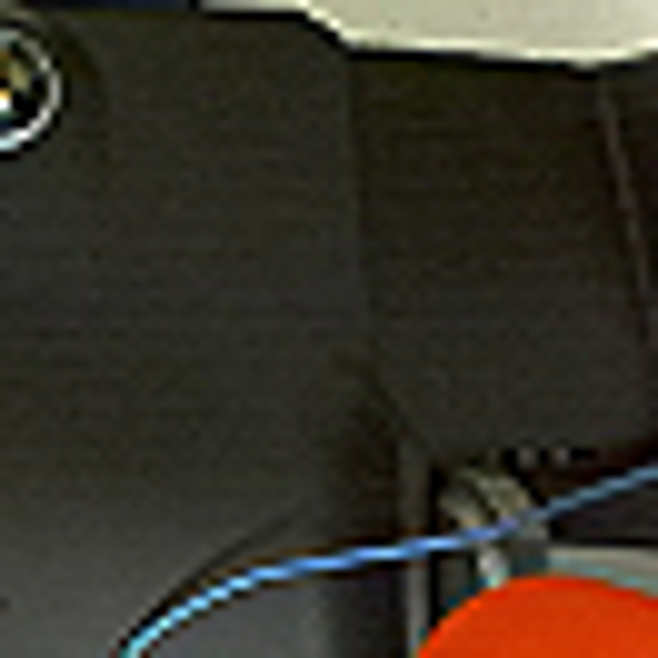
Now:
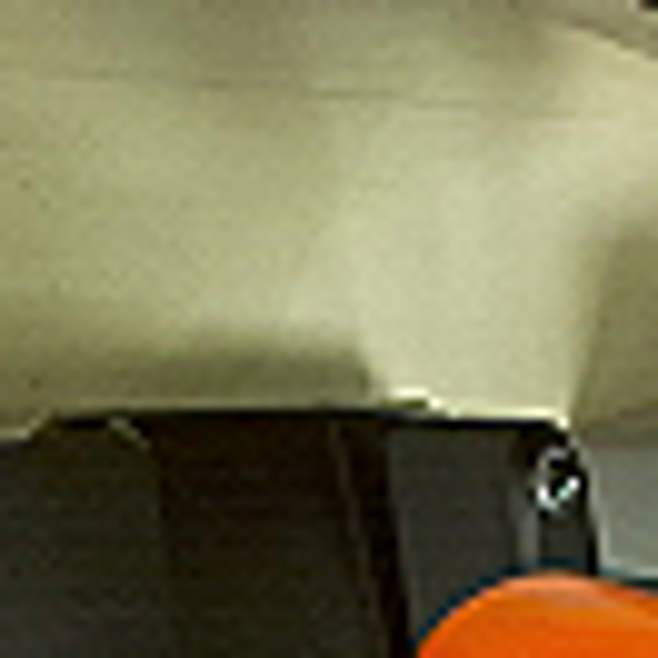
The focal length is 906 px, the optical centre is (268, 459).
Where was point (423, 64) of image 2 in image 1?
out of view
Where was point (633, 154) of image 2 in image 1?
out of view
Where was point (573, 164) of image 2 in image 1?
out of view
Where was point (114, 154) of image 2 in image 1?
out of view
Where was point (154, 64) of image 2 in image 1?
out of view
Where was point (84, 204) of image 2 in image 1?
out of view
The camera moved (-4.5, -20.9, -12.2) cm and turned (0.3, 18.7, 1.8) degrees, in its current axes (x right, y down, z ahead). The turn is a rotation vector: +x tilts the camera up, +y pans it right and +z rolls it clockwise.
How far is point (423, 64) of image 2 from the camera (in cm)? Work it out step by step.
Match in image 1: out of view, so can't triangulate
Depth by eye ~ 107.1 cm
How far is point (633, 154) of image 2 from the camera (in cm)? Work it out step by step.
Match in image 1: out of view, so can't triangulate
Depth by eye ~ 128.6 cm
